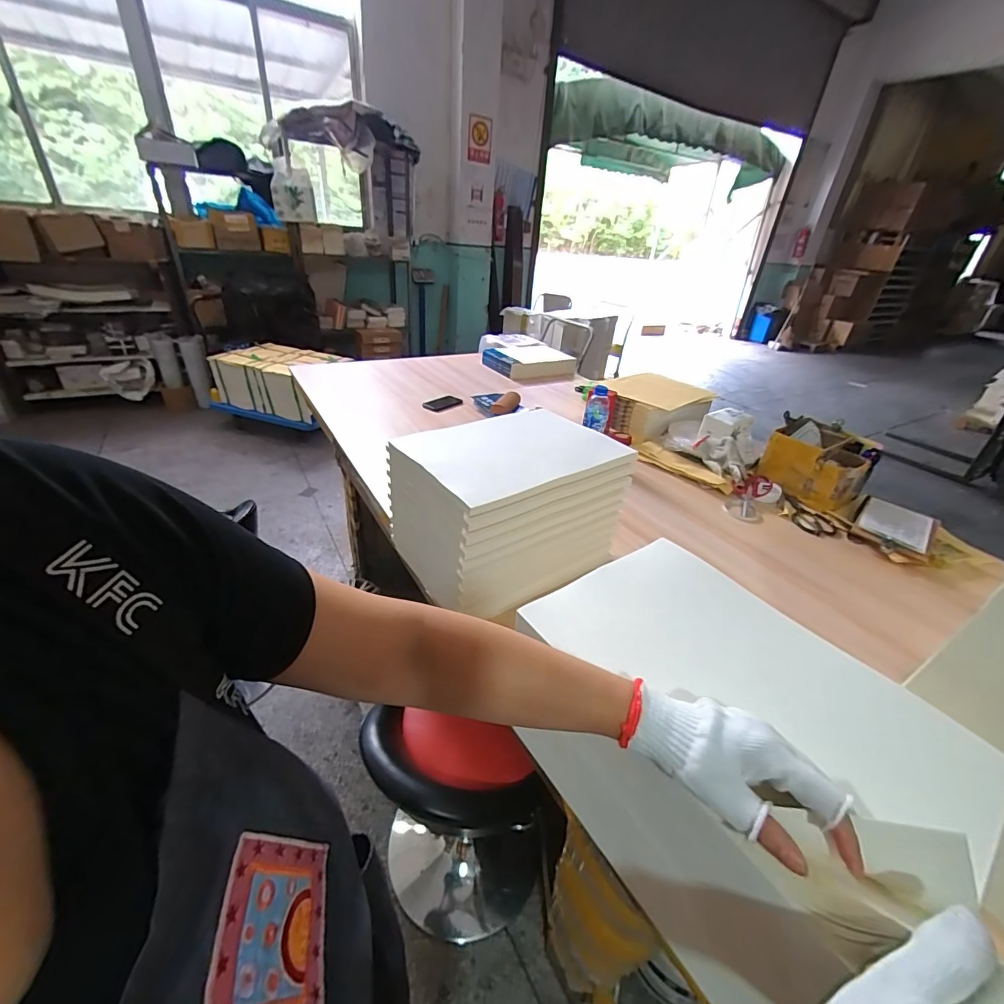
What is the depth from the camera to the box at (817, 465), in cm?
120.5
